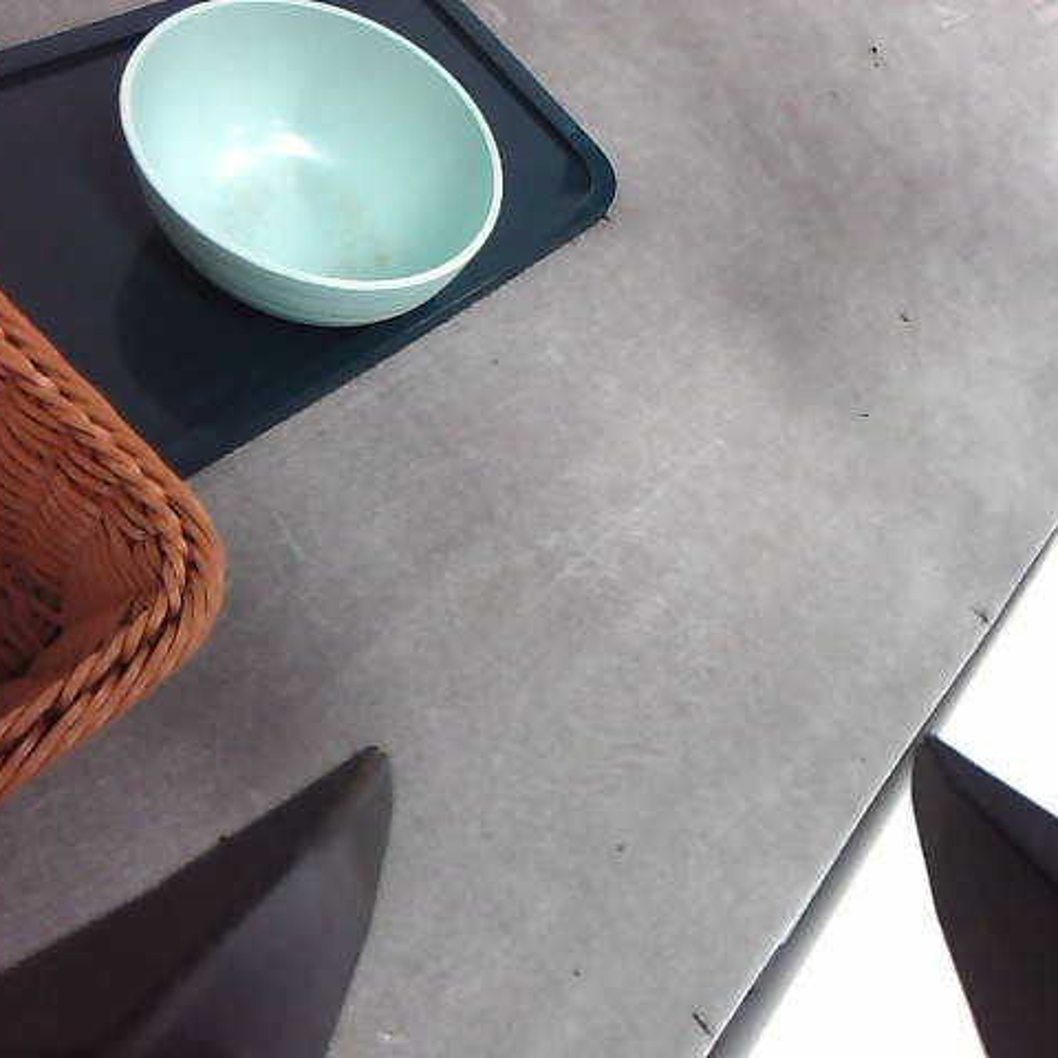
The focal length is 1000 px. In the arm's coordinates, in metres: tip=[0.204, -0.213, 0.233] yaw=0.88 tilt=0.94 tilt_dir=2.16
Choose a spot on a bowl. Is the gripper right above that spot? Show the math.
Bowl: at (309, 153)
Spot straight below the gripper: (395, 974)
Error right in the image ≈ -0.073 m
Error up in the image ≈ 0.287 m
Image right, in the arm's axes = (cos(yaw), sin(yaw)) = (cos(0.88), sin(0.88)) = (0.637, 0.771)
Image up, in the arm's axes = (-sin(yaw), cos(yaw)) = (-0.771, 0.637)
Move = error right × image right + error up × image up = -0.073 × (0.637, 0.771) + 0.287 × (-0.771, 0.637) = (-0.268, 0.127) m
Goal = tip + move = (0.204, -0.213) + (-0.268, 0.127) = (-0.064, -0.086) m
Length of the move = √((-0.268)² + 0.127²) = 0.297 m
Lined up (within 0.02 m)? 0.297 ≥ 0.02, so no
